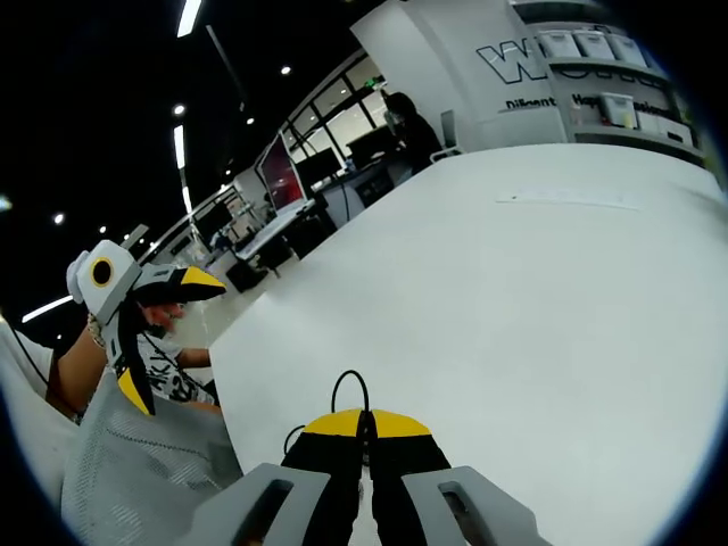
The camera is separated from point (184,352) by 65.5 centimetres.
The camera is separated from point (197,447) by 18.2 centimetres.
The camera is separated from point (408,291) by 30.7 centimetres.
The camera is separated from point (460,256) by 31.3 centimetres.
